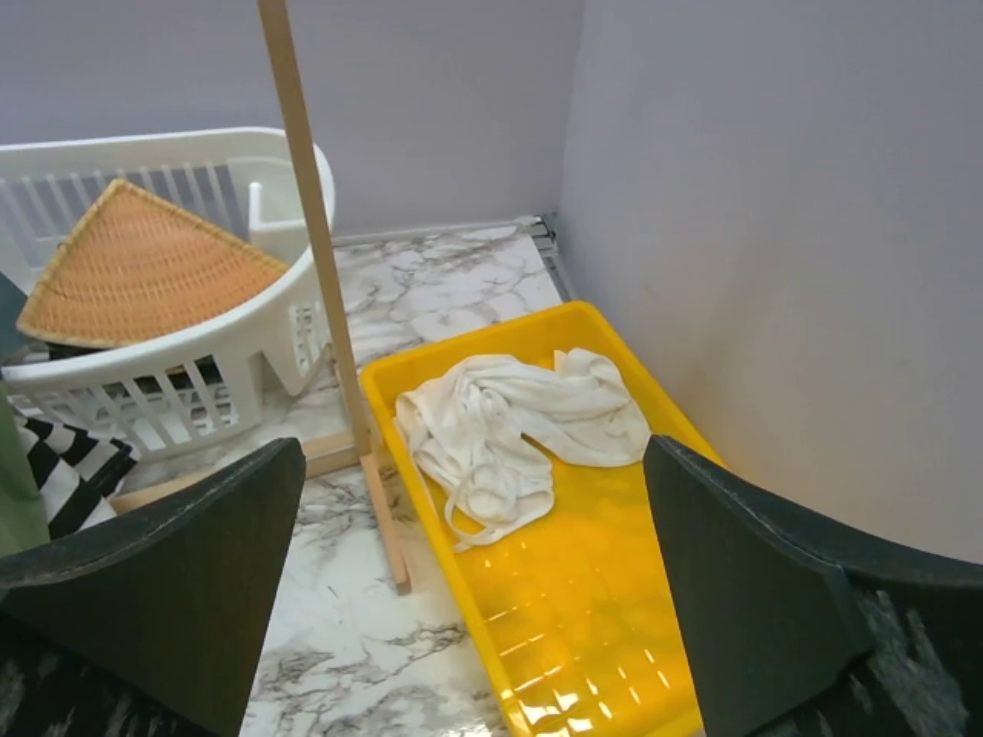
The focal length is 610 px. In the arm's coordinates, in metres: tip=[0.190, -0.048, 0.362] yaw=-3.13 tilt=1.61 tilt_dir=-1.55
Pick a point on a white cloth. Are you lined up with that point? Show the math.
White cloth: at (466, 421)
Spot straight below the gripper: below the image
Offset right in the image ≈ -0.010 m
Offset up in the image ≈ 0.256 m
Image right, in the arm's axes = (cos(yaw), sin(yaw)) = (cos(-3.13), sin(-3.13)) = (-1.000, -0.012)
Image up, in the arm's axes = (-sin(yaw), cos(yaw)) = (0.012, -1.000)
Move = offset right · image right + offset up · image up = -0.010 · (-1.000, -0.012) + 0.256 · (0.012, -1.000) = (0.013, -0.256) m
Goal = tip + move = (0.190, -0.048) + (0.013, -0.256) = (0.203, -0.304) m
Distance to move = √(0.013² + (-0.256)²) = 0.256 m
Lined up (within 0.02 m)? 0.256 ≥ 0.02, so no
